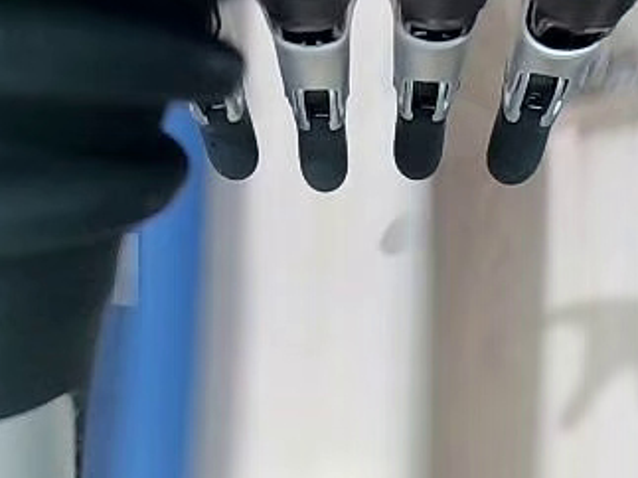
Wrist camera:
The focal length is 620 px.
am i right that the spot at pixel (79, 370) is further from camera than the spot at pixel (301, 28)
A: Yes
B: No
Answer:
B
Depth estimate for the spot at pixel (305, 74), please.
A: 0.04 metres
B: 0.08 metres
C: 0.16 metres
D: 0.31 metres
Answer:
C
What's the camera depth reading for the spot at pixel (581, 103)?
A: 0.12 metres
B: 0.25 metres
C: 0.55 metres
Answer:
C
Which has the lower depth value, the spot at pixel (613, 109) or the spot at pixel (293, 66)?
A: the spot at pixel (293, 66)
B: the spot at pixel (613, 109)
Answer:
A
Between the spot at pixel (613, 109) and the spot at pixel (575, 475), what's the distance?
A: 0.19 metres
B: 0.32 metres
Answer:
B
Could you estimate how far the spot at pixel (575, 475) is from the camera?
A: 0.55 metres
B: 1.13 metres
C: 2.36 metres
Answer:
A
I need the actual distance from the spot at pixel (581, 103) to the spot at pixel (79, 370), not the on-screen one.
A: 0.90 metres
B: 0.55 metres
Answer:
B
